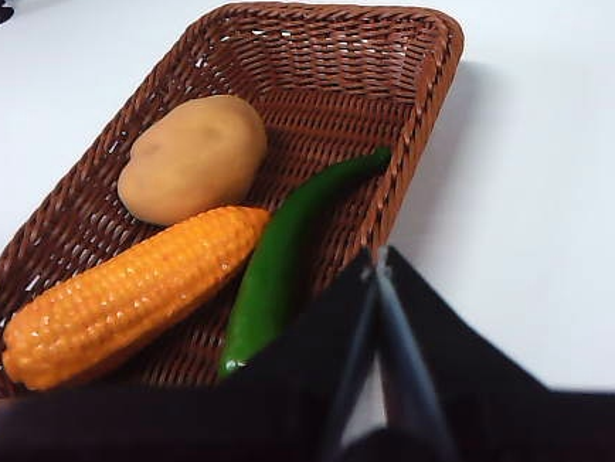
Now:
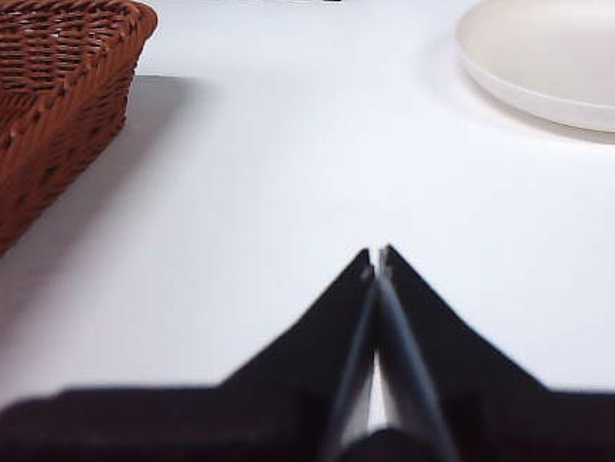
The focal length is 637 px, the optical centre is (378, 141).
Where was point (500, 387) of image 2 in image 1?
on the gripper
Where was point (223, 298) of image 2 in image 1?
[554, 350]
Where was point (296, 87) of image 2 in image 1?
[589, 78]
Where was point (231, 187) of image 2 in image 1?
[541, 214]
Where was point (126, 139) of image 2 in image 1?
[431, 142]
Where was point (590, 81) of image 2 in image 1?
out of view
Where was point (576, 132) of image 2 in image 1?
out of view
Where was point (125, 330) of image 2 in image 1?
hidden
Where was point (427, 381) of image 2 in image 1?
on the gripper
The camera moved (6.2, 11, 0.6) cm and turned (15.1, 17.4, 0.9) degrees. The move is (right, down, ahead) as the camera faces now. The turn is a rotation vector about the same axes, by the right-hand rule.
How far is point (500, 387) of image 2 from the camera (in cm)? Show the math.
Match in image 1: it moves with the camera, so can't triangulate
Depth ≈ 7.9 cm
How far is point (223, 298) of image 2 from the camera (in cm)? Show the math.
Match in image 1: (554, 350)
Lens distortion: small
Corrected for the turn = (554, 350) rotated by (-15.1, -17.4, -0.9) degrees = (370, 545)
Disparity in y = 545 − 298 = 247 px
Pixels from centre = 545 − 141 = 404 px
Depth = (focal length × move down − pixels from centre × move ahead) / disparity = (637 × 11 − 404 × 0.6) / 247 = (7007 − 242.4) / 247 = 6764.6 / 247 = 27.4 cm
